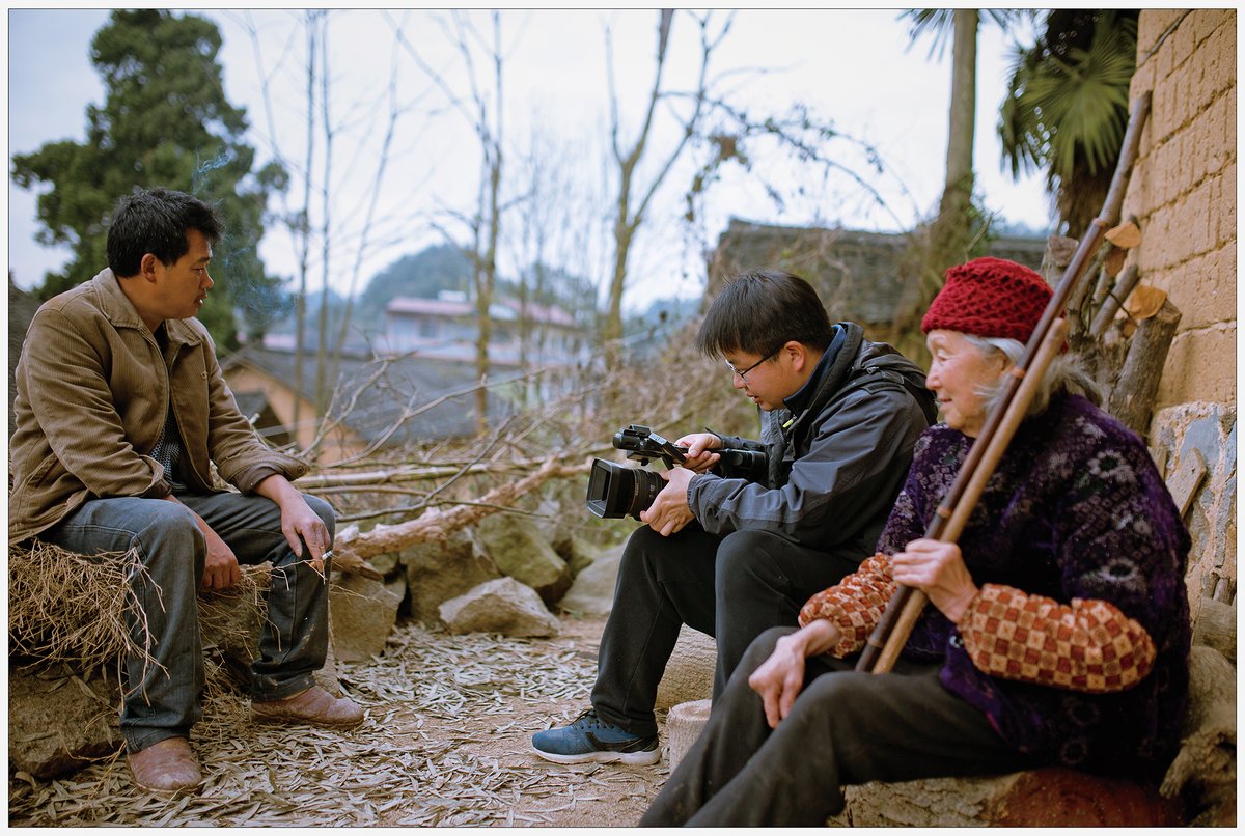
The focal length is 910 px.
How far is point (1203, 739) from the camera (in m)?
1.926
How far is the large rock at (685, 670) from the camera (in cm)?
352.9
